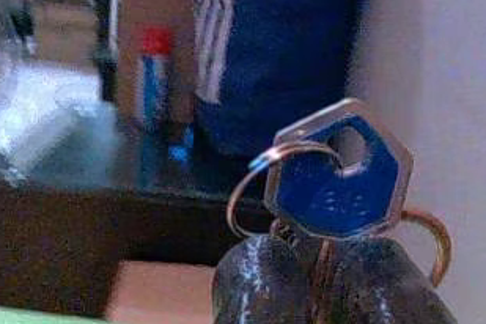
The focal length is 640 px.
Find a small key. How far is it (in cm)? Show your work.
Position in the image: (334, 200)
Edges: (327, 238), (354, 99)
Apparent span = √((354 - 327)² + (238 - 99)²) = 142 px
Actual span ≈ 2.4 cm
Depth = focal length · actual span / apparent span = 640 · 2.4 / 142 = 10.8 cm
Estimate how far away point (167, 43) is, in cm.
113.9
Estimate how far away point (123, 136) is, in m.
1.092
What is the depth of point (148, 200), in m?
0.873
